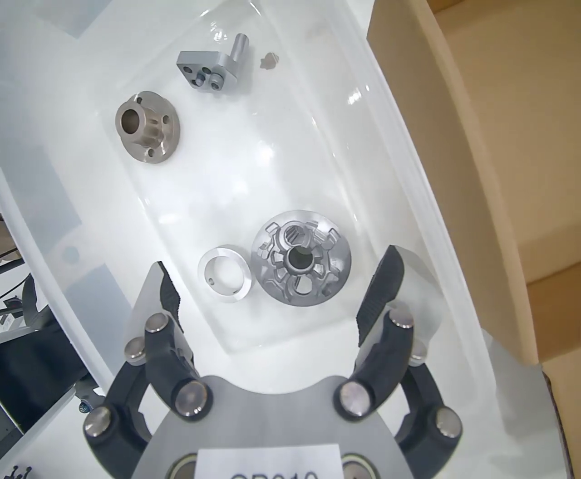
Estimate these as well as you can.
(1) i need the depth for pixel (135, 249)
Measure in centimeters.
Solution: Close to 21.2 centimeters.
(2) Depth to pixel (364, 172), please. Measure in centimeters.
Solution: I'd estimate 15.8 centimeters.
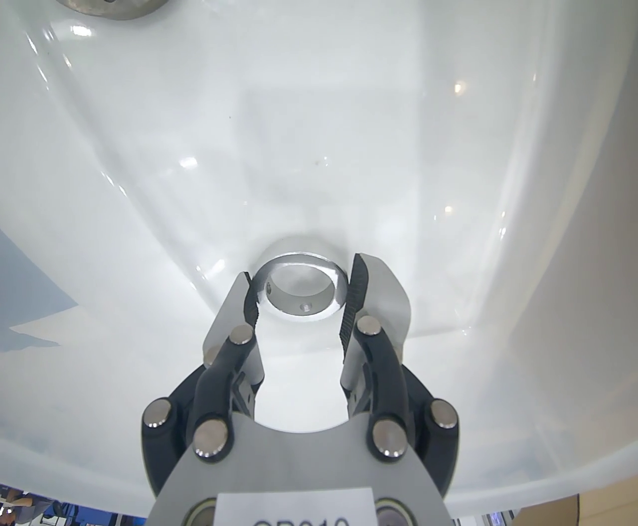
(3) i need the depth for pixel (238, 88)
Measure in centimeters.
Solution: Close to 8.8 centimeters.
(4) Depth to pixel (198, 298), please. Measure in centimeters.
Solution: I'd estimate 15.6 centimeters.
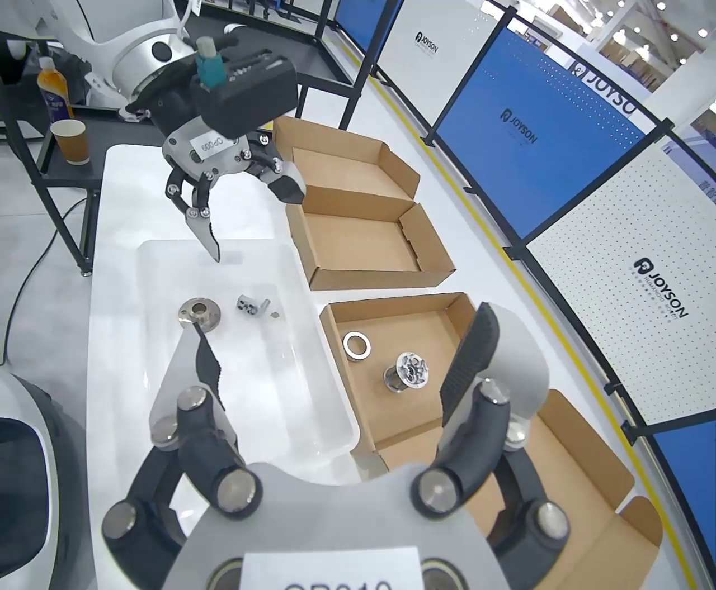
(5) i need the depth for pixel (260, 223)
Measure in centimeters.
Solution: Close to 49.8 centimeters.
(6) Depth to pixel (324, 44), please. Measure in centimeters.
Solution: I'd estimate 62.6 centimeters.
